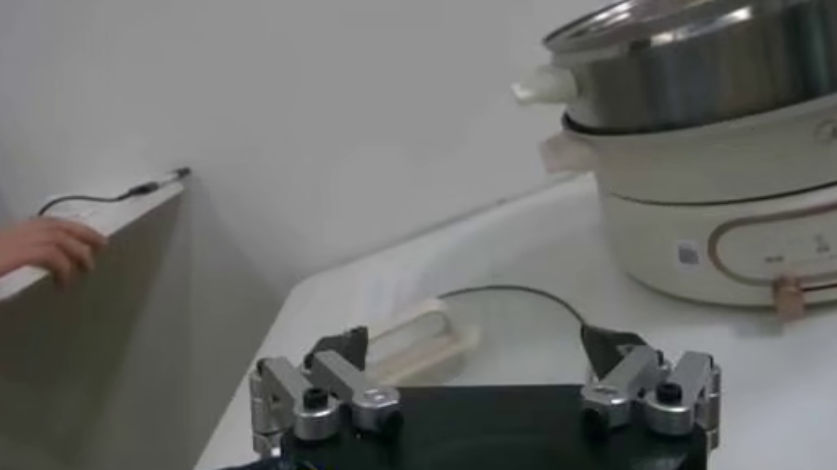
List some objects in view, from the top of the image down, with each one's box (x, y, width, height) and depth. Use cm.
- beige plastic handle: [511, 65, 68, 40]; 41.3 cm
- beige plastic handle: [539, 131, 58, 42]; 43.9 cm

